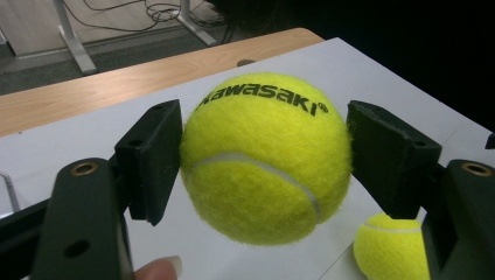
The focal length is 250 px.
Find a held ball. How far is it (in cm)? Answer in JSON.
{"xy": [265, 158], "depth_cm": 6.6}
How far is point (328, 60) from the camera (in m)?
0.51
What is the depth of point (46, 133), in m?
0.28
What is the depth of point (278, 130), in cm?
6.7
